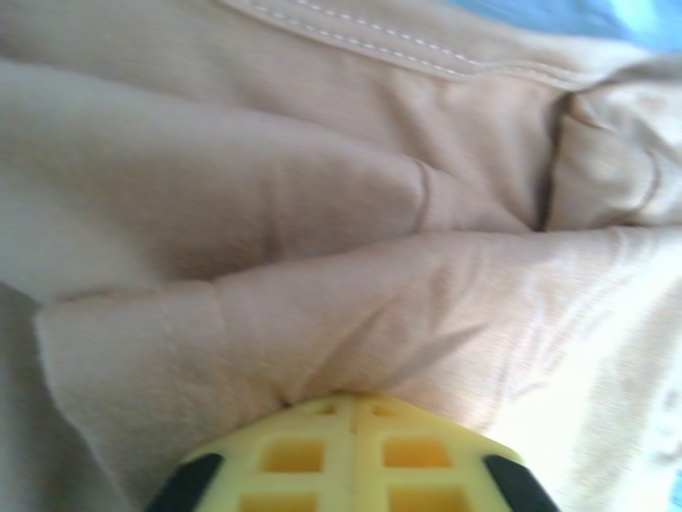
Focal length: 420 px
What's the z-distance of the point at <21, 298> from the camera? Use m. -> The point at <21, 298> appears at a camera distance of 0.066 meters.
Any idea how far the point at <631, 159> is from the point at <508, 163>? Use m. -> Measured in 3D, the distance from the point at <631, 159> to the point at <508, 163> is 0.033 meters.
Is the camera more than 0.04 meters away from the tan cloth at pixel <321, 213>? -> Yes.
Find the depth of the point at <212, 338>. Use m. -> By my estimate, the point at <212, 338> is 0.067 meters from the camera.
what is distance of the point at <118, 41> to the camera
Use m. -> Measured from the camera, the point at <118, 41> is 0.072 meters away.
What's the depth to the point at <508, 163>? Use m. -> Relative to the camera, the point at <508, 163> sits at a depth of 0.104 meters.
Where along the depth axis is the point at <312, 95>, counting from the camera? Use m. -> Seen from the camera, the point at <312, 95> lies at a depth of 0.086 meters.
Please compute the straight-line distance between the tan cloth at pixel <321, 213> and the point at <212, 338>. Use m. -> The tan cloth at pixel <321, 213> and the point at <212, 338> sit about 0.033 meters from each other.
